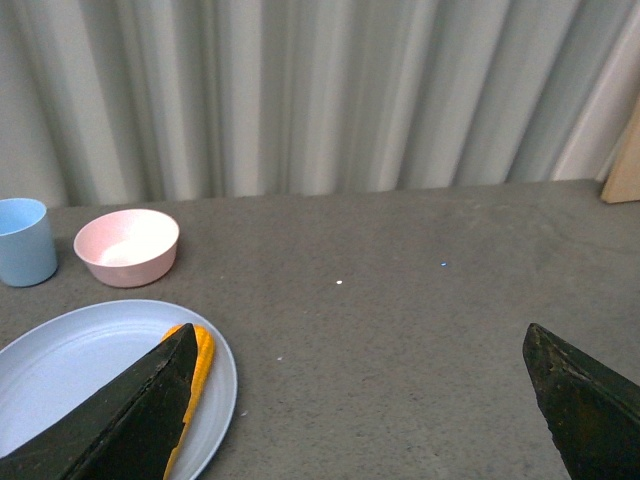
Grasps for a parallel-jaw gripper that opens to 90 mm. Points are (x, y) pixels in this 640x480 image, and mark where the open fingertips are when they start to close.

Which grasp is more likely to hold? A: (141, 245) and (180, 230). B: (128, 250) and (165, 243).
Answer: A

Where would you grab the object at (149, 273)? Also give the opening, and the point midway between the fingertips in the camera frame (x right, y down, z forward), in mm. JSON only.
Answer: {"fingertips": [[140, 249], [183, 228]], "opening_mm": 67, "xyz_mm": [-212, -9, 534]}

